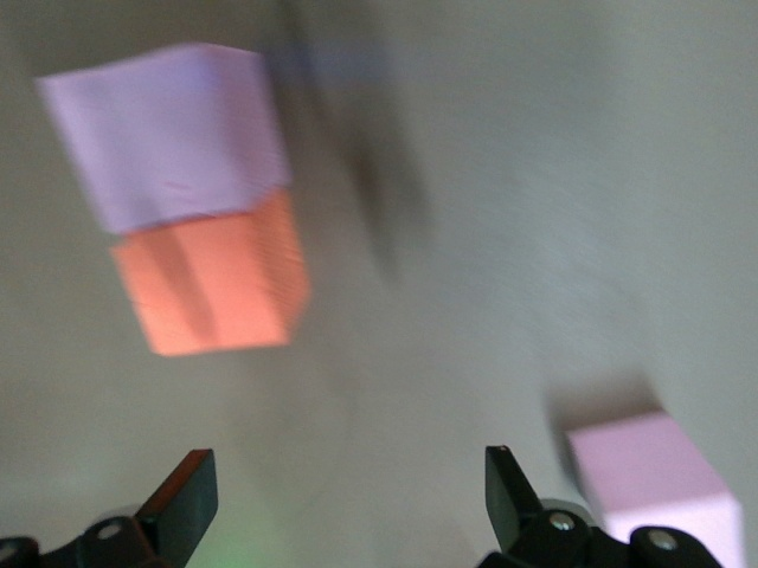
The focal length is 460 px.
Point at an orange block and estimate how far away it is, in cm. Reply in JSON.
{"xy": [213, 284], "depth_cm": 19.1}
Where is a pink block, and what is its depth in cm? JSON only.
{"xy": [648, 469], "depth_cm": 24.4}
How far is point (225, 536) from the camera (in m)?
0.35
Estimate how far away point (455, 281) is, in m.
0.25
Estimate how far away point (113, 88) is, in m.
0.16
